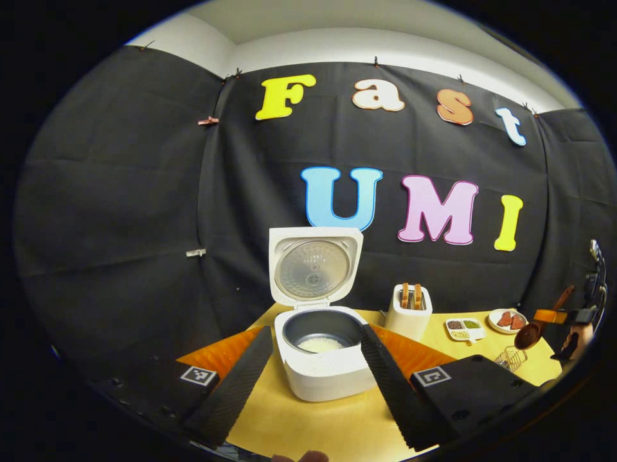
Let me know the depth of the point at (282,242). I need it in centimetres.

48.5 centimetres

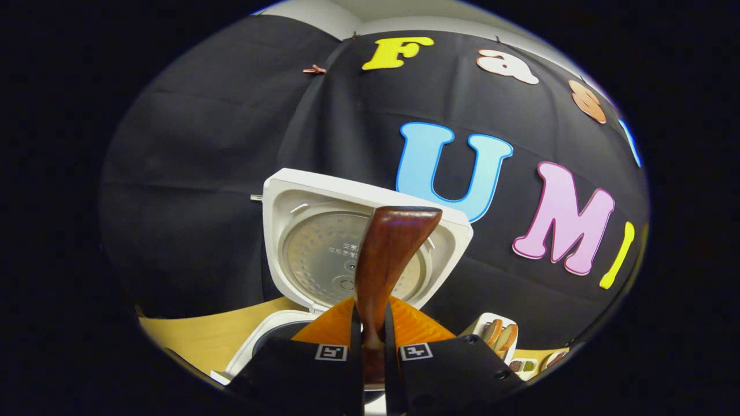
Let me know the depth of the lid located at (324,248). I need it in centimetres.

20.8 centimetres

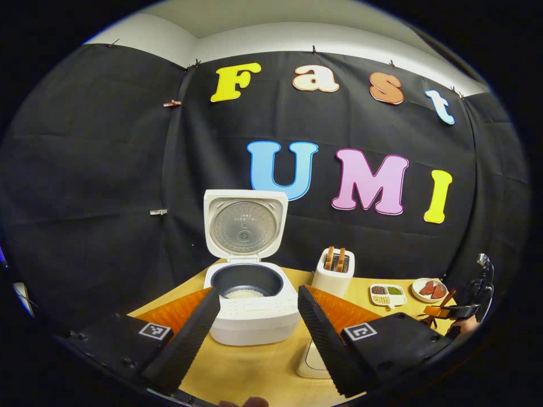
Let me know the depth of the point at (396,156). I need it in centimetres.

67.3 centimetres

